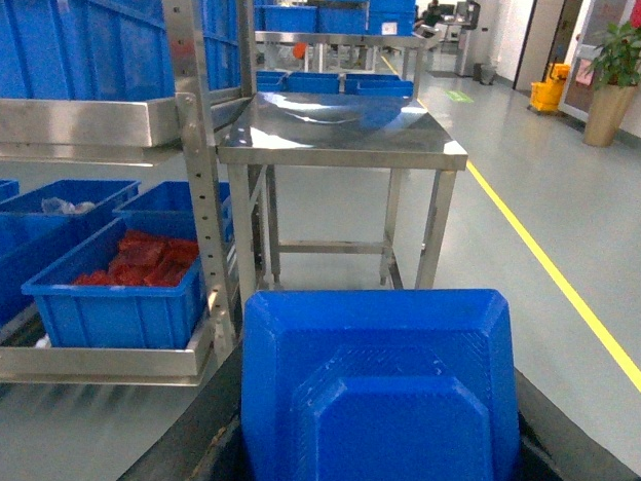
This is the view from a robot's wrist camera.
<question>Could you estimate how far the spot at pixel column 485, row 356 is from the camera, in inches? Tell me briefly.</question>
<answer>Somewhere near 2.5 in.</answer>
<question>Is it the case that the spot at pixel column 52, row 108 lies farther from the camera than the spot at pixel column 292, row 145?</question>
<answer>no</answer>
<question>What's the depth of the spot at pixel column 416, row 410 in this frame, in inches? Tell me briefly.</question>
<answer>Around 2.4 in.</answer>
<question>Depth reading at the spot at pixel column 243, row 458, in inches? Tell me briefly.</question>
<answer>About 2.6 in from the camera.</answer>
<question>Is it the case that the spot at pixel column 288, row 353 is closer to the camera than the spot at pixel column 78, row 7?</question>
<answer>yes</answer>
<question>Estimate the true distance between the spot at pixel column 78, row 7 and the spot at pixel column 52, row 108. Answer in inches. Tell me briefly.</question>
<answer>roughly 6.1 in</answer>
